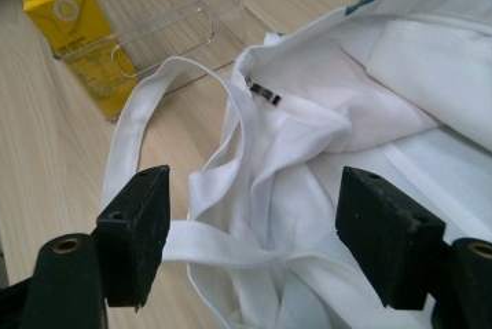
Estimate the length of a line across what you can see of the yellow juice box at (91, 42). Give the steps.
Real size ≈ 3.9 cm
Edge pixels: (64, 62), (111, 30)
Size in the image = √((111 − 64)² + (62 − 30)²) = 57 px
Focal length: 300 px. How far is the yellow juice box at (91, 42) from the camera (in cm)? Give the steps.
Depth = focal length × real size ÷ size in the image = 300 × 3.9 ÷ 57 = 20.5 cm
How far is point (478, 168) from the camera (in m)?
0.203
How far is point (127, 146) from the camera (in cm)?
24.8
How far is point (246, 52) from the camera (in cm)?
20.2
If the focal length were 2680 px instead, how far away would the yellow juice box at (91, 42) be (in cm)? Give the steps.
Depth = focal length × real size ÷ size in the image = 2680 × 3.9 ÷ 57 = 183.4 cm
